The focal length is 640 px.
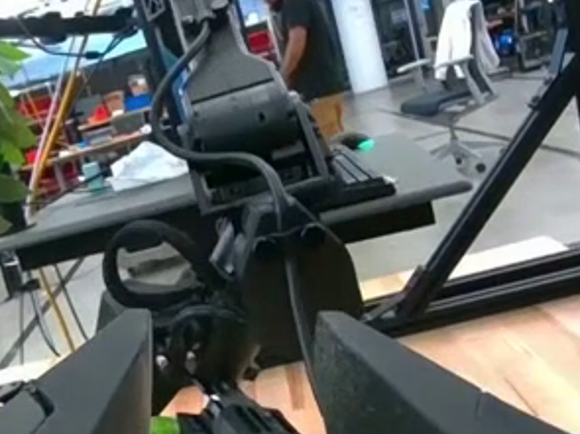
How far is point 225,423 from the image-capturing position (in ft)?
1.301

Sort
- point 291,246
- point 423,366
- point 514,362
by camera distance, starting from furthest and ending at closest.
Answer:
point 514,362 → point 291,246 → point 423,366

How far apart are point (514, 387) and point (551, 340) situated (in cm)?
9.9

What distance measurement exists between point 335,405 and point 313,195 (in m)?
0.305

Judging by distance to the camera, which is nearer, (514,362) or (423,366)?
(423,366)

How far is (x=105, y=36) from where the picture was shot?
1.376 meters

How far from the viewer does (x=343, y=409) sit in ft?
0.306

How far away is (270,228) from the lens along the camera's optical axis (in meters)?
0.342

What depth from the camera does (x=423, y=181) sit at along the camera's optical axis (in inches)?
41.88

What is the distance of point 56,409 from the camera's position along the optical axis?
0.216 ft

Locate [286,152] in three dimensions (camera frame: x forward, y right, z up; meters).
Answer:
(0.407, -0.004, 0.041)

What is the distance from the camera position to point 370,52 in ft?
15.721

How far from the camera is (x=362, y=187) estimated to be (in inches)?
42.10

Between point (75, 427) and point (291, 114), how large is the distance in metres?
0.362

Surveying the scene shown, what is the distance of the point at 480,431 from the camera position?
2.70 inches

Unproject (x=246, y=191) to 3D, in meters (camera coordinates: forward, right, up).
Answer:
(0.385, -0.027, 0.015)

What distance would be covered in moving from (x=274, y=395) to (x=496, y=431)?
2.182 feet

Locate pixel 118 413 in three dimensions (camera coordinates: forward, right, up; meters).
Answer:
(0.072, -0.020, -0.023)

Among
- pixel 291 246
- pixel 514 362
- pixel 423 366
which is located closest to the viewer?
pixel 423 366

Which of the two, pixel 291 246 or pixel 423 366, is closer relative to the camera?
pixel 423 366

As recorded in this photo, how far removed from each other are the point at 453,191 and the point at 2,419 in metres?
1.000

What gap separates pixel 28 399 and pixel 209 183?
1.098 feet
